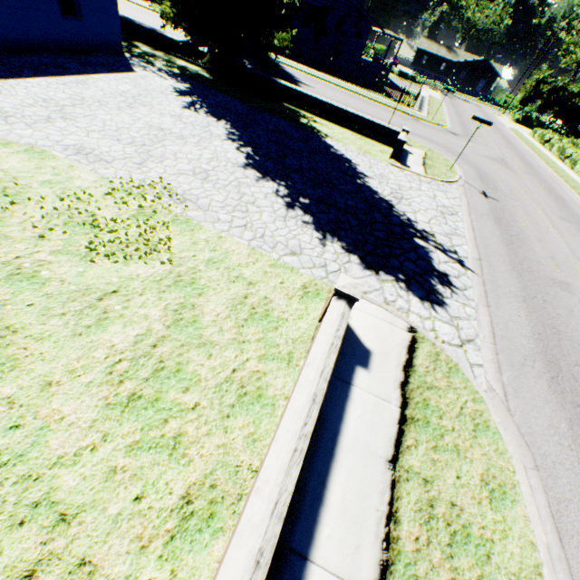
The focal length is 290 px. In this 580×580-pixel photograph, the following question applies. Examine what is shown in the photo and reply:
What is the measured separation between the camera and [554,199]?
17453 mm

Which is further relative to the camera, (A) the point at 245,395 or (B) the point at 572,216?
(B) the point at 572,216

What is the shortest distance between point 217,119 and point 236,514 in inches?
506

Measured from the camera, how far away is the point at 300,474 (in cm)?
354

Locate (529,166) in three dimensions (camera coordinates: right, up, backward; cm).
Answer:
(1922, 992, -2325)

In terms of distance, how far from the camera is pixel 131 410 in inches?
143

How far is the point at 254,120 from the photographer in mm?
12766

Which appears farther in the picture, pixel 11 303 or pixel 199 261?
pixel 199 261

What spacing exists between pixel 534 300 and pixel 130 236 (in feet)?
34.3

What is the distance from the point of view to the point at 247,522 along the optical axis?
2.53 meters

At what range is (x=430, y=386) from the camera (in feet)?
16.4

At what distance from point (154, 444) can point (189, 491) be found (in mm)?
676

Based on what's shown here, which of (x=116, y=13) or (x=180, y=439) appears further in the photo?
(x=116, y=13)

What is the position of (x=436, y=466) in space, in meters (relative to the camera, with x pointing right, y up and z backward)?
(2.04, -2.46, -4.05)

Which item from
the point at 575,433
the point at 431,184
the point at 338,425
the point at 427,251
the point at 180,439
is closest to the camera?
the point at 180,439

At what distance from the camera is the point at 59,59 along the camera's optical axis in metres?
11.6

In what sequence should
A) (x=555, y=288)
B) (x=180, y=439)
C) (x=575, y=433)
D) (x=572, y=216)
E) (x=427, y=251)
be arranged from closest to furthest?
(x=180, y=439) < (x=575, y=433) < (x=427, y=251) < (x=555, y=288) < (x=572, y=216)

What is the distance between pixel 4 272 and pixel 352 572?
6170 millimetres

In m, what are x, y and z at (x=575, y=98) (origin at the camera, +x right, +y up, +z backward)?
(43.78, 29.35, -44.41)

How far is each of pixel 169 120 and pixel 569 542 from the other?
1400 cm

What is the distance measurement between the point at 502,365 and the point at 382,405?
3298mm

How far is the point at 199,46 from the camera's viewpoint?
1466cm

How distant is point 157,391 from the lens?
3.85 m
